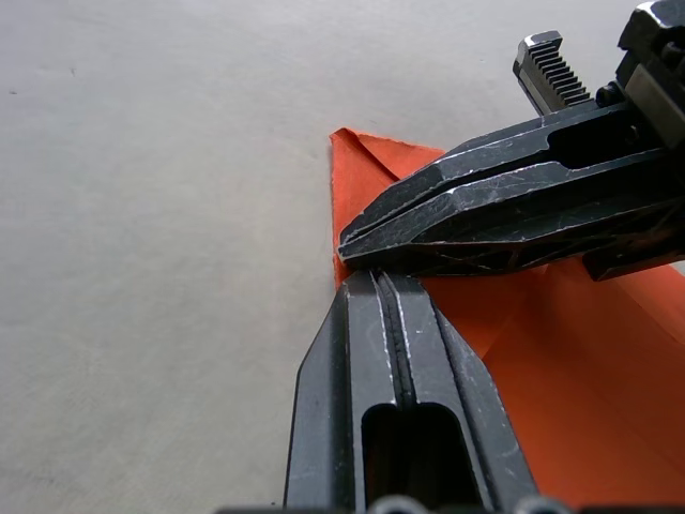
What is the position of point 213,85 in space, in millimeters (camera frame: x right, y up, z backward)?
(-41, 53, -132)

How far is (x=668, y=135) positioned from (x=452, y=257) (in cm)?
5.3

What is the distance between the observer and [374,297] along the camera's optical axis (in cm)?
7.8

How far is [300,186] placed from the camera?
0.120m

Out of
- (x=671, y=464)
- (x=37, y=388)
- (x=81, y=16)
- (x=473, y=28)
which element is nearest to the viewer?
(x=37, y=388)

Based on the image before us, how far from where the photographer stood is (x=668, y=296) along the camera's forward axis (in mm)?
131

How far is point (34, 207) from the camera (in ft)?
0.308

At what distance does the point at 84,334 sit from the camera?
0.274ft

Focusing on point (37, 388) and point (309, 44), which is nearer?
point (37, 388)

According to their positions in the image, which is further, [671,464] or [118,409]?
[671,464]

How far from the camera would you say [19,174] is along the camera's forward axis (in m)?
0.097

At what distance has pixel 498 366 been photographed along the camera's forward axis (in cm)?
10.2

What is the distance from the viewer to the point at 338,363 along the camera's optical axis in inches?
2.59

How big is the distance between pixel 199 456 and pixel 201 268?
41mm

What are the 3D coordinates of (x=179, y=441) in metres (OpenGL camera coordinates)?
(-0.031, -0.036, -0.079)

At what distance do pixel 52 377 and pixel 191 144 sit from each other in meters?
0.068

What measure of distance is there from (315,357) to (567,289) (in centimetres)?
8.6

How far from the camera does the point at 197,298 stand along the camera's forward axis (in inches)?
3.71

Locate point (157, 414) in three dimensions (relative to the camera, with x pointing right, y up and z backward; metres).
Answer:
(-0.036, -0.031, -0.080)

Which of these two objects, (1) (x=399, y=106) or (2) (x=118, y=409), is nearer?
(2) (x=118, y=409)

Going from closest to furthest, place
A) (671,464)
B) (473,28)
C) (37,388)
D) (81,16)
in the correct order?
(37,388), (671,464), (81,16), (473,28)

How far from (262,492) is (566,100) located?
0.401 ft

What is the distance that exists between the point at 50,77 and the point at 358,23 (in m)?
0.117
